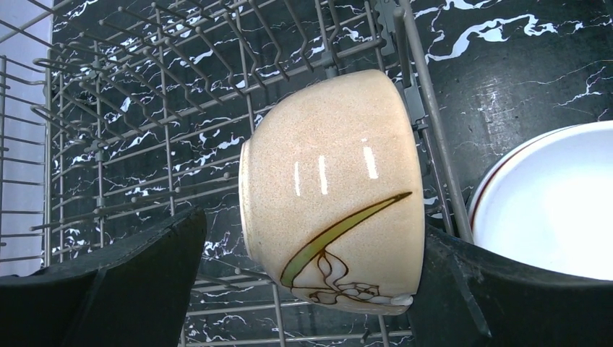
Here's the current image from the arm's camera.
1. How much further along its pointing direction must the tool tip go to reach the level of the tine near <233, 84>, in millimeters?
229 millimeters
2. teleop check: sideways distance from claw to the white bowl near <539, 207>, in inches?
right by 4.7 inches
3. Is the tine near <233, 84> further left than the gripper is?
yes
